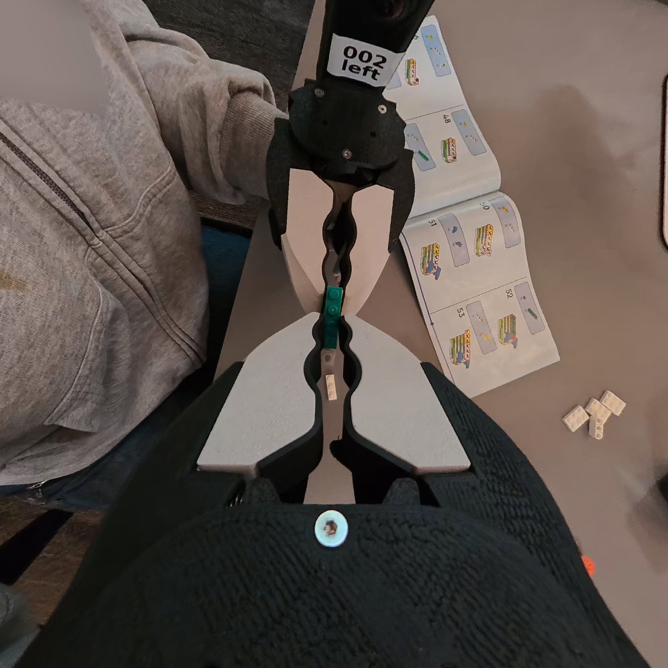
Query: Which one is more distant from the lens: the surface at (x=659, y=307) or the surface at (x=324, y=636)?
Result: the surface at (x=659, y=307)
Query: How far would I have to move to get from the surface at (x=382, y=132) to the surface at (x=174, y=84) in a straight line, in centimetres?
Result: 17.9 centimeters
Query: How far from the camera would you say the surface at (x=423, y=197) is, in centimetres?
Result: 28.3 centimeters
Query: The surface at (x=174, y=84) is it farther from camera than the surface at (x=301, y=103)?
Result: yes
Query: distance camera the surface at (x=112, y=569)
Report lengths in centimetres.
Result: 4.8 centimeters
